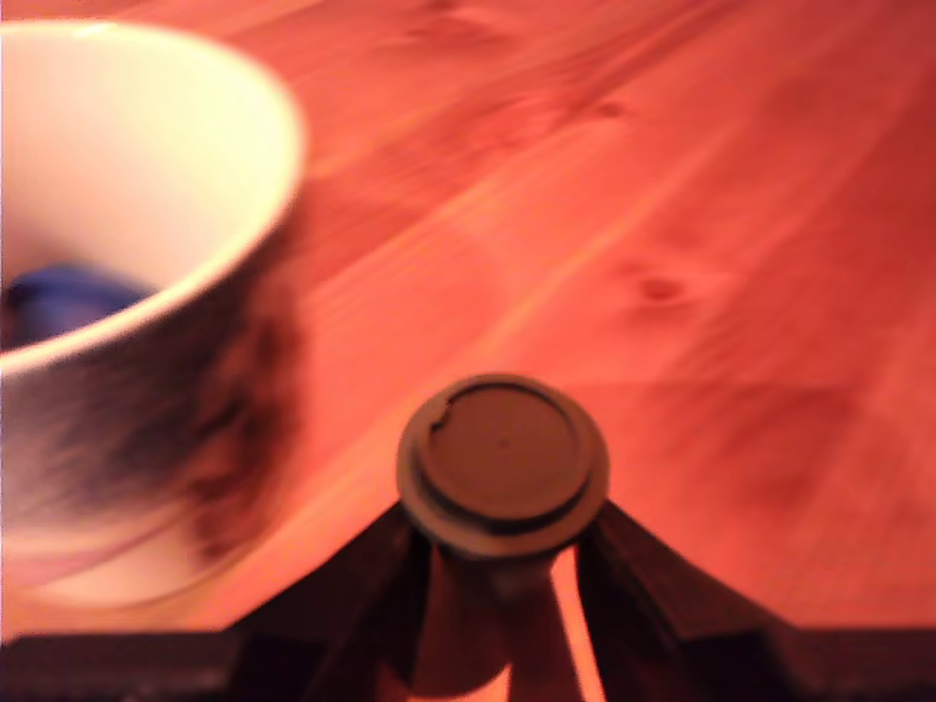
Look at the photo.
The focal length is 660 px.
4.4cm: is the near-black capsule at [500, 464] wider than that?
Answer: no
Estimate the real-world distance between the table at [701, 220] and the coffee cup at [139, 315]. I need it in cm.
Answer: 19.9
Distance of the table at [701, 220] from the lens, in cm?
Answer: 23.2
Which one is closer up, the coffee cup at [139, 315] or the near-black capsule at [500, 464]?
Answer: coffee cup
